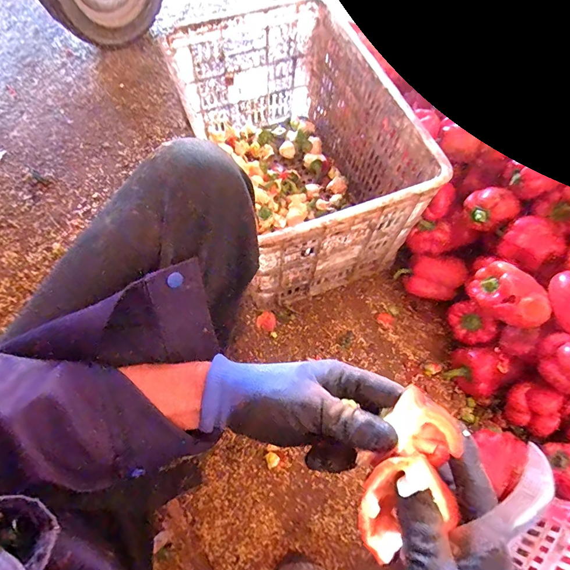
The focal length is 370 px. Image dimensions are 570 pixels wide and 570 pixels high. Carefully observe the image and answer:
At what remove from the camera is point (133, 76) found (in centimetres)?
109.7

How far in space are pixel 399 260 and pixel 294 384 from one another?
60.3 cm

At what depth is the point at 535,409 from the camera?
662 millimetres

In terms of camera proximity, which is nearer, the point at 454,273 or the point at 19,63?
the point at 454,273

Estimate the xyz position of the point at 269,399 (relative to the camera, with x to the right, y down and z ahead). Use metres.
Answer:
(-0.012, 0.088, 0.282)

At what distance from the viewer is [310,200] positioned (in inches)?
34.02

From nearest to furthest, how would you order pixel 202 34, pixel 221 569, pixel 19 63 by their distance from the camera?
pixel 221 569 → pixel 202 34 → pixel 19 63

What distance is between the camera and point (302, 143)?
0.939 metres

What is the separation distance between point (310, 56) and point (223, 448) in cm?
86.9

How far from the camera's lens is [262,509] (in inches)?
25.41

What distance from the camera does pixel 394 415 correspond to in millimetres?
280

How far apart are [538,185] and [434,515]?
2.061ft

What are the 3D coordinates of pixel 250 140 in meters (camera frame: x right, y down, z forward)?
(-0.088, -0.368, 0.956)

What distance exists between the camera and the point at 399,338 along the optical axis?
0.784m

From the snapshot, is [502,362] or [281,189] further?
[281,189]

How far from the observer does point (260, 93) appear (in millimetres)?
914

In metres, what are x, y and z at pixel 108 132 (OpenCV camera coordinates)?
(-0.477, -0.413, 1.005)

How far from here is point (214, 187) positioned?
33.5cm

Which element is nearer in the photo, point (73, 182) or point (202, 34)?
point (202, 34)

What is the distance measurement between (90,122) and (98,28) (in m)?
0.289

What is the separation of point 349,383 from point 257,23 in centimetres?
77.7

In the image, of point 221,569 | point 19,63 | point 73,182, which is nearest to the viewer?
point 221,569

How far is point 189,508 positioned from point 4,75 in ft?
4.018
